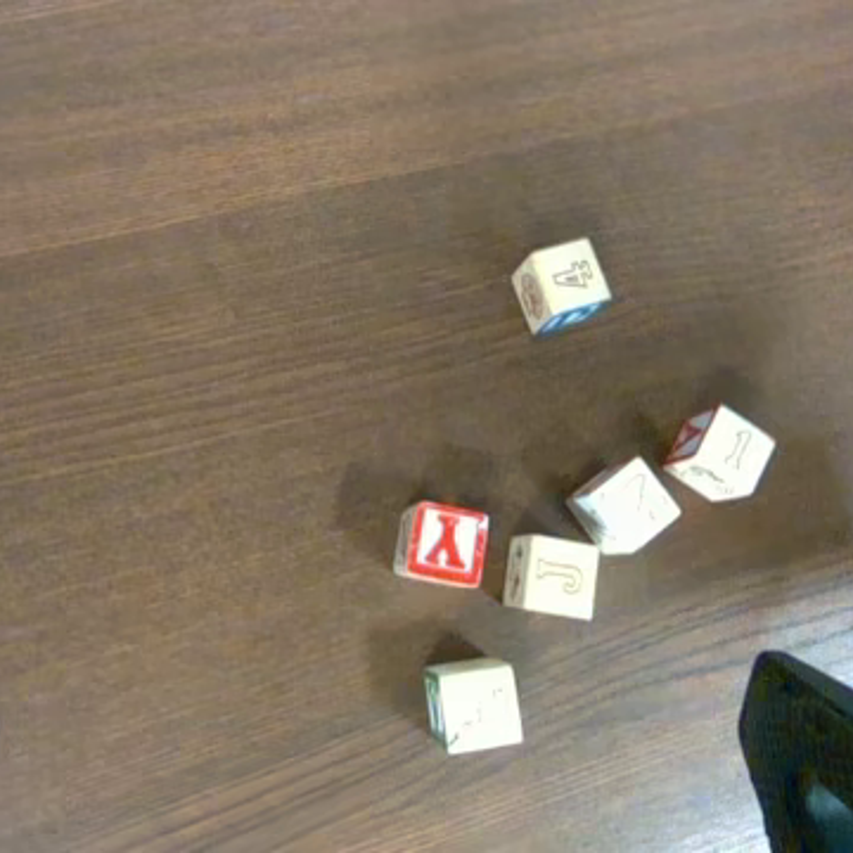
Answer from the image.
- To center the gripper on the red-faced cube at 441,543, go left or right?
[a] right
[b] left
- a
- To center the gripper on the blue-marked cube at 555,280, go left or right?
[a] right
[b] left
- a
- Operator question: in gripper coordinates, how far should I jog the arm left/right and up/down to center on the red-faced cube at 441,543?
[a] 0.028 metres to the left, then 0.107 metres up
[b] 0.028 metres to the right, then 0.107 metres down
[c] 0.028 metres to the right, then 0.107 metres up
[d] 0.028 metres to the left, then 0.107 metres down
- b
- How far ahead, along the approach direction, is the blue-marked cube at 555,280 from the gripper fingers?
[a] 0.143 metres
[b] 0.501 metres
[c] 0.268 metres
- c
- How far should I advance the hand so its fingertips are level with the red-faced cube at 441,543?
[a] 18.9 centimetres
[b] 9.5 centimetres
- a
